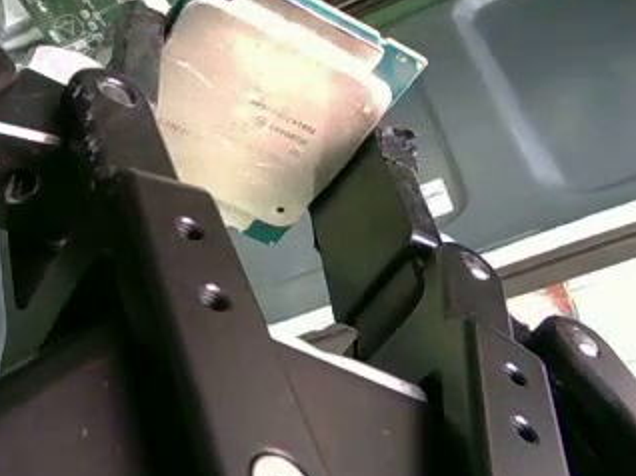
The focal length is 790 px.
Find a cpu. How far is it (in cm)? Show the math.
Location: (271, 115)
Edge pixels: (163, 51), (352, 155)
Size in the image = sqrt((352 - 163)^2 + (155 - 51)^2) = 216 px
Physical size ≈ 4.1 cm
Distance from the camera = focal length * physical size / size in the image = 790 * 4.1 / 216 = 15.0 cm
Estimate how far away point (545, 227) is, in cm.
20.9
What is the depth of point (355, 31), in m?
0.141
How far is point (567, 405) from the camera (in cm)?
10.8
